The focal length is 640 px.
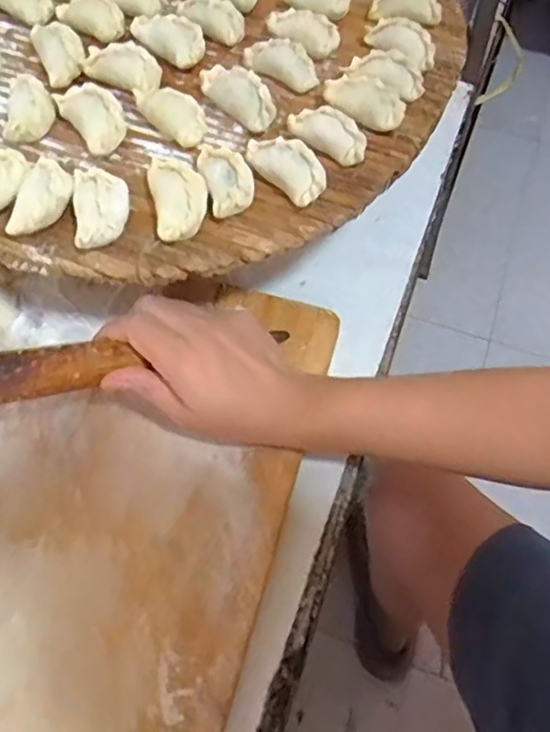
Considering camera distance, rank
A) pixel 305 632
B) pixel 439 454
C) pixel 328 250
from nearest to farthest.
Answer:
pixel 439 454, pixel 305 632, pixel 328 250

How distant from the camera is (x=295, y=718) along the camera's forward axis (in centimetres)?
99.3

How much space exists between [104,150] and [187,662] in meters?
0.306

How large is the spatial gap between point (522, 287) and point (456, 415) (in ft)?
3.494

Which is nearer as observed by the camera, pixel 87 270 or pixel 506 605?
pixel 87 270

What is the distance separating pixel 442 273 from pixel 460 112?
71.7 centimetres

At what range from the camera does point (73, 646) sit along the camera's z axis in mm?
389

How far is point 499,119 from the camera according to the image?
1422 millimetres

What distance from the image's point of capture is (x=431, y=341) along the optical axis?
1.242 meters

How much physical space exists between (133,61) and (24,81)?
0.072 meters

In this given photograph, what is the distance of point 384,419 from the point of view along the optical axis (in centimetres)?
38.3

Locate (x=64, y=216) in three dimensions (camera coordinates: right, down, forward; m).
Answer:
(-0.122, -0.090, 0.385)

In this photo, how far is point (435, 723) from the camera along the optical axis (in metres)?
1.013

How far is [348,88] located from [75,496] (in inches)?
12.34

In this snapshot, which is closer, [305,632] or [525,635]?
[305,632]

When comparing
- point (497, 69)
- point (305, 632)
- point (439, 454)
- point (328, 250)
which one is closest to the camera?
point (439, 454)

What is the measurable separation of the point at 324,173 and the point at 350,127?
4.1 cm

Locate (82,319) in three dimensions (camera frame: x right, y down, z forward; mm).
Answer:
(-136, -37, 480)

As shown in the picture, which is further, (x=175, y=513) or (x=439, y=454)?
(x=175, y=513)

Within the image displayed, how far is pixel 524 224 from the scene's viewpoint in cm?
137.4

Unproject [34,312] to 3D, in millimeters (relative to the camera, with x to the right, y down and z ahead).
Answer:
(-170, -42, 480)

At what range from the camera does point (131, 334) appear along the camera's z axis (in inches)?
15.57

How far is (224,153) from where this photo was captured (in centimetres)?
39.0
